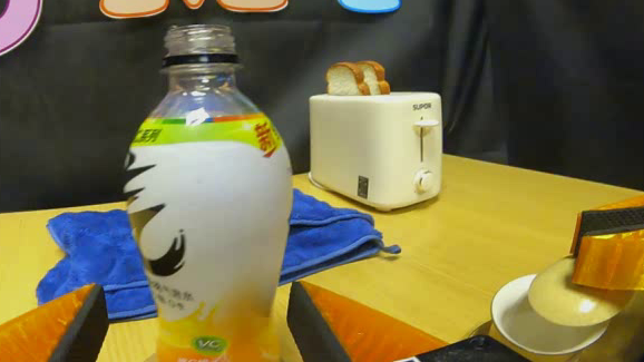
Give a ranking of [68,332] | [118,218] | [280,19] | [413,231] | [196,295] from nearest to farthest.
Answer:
[68,332] → [196,295] → [118,218] → [413,231] → [280,19]

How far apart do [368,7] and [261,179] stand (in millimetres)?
757

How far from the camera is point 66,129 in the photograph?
49.6 centimetres

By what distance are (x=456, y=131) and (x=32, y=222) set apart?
1.008 meters

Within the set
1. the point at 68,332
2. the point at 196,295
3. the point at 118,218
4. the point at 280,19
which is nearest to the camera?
the point at 68,332

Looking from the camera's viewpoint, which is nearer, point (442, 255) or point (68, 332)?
point (68, 332)

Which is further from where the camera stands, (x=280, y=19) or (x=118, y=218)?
(x=280, y=19)

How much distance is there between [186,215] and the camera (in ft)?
0.342

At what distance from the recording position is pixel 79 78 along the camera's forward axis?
47.8cm

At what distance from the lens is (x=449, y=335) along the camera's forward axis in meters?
0.254

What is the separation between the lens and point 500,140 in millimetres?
1060

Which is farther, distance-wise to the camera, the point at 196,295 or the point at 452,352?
the point at 196,295

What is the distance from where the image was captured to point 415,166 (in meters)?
0.508

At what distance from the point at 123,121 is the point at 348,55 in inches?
19.36

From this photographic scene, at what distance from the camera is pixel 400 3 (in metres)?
0.758

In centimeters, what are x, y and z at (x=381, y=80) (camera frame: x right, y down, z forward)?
(10.4, -17.7, 55.8)

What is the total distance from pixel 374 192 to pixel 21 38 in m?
0.651

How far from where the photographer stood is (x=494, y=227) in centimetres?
44.6

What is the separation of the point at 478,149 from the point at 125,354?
3.521 feet

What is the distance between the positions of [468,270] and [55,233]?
45.8cm

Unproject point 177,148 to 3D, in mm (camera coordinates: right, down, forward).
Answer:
(-44, -11, 102)

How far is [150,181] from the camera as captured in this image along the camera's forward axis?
0.102 metres

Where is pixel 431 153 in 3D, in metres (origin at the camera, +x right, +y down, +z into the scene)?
(0.167, -0.041, 0.520)
